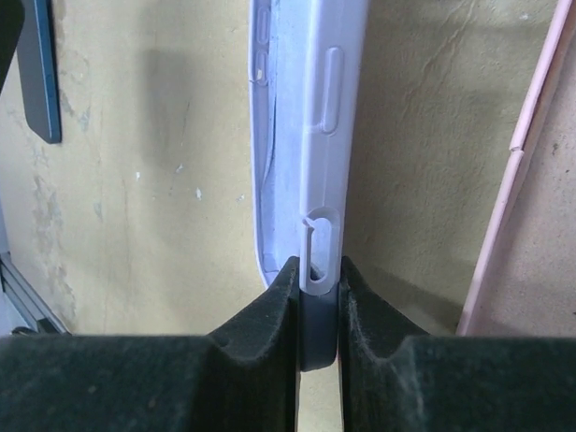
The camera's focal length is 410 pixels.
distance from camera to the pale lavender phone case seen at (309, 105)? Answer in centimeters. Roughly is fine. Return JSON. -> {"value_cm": 9}
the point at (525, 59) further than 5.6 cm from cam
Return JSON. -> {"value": true}
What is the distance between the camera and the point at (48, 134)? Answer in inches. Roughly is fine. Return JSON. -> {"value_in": 14}
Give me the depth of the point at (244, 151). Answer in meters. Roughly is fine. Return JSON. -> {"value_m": 0.19}
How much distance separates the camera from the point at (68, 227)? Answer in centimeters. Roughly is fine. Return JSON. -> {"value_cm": 40}
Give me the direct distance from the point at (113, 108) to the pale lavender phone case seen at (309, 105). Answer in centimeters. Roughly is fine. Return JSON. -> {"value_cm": 23}
